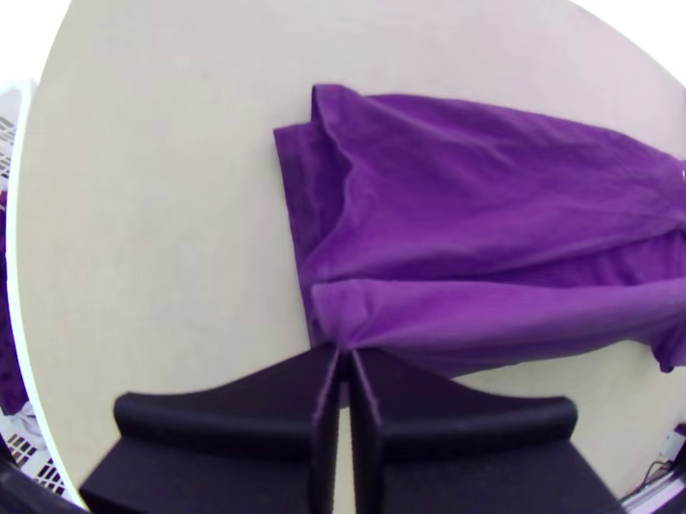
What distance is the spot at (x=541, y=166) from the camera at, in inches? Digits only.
8.8
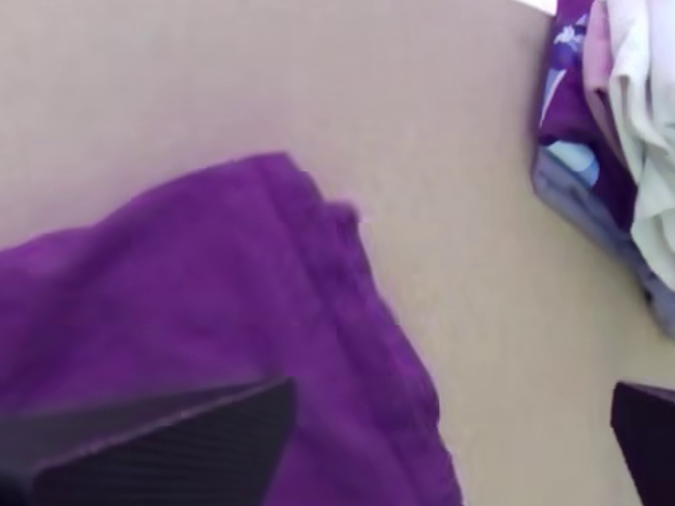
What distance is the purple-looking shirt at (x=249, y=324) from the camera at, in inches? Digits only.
8.5
